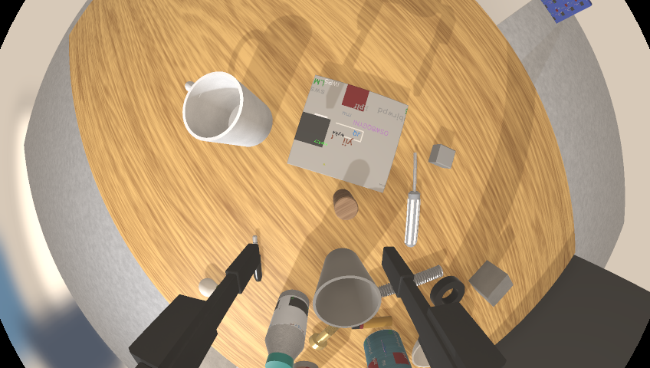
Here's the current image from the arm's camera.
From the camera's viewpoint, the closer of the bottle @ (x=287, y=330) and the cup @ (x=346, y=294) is the bottle.
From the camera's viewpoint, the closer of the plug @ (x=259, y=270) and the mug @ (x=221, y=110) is the mug.
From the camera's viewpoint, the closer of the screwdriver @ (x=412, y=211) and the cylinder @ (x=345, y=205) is the cylinder.
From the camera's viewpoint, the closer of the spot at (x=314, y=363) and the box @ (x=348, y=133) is the box @ (x=348, y=133).
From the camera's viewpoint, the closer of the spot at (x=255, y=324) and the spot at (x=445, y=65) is the spot at (x=445, y=65).
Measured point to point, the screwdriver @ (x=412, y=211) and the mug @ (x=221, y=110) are 27.4 centimeters apart.
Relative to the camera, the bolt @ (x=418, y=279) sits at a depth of 27.3 centimeters.
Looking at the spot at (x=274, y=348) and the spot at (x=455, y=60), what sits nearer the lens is the spot at (x=274, y=348).
